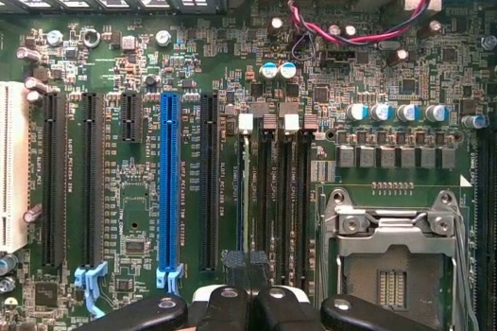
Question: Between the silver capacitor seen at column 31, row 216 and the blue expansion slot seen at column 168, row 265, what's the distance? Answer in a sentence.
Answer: The straight-line distance between the silver capacitor seen at column 31, row 216 and the blue expansion slot seen at column 168, row 265 is 7.4 cm.

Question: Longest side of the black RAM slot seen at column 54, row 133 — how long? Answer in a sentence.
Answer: Taking its longest dimension, the black RAM slot seen at column 54, row 133 measures about 8.8 cm.

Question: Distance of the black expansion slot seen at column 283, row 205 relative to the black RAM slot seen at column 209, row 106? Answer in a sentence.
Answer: The straight-line distance between the black RAM slot seen at column 209, row 106 and the black expansion slot seen at column 283, row 205 is 6.5 cm.

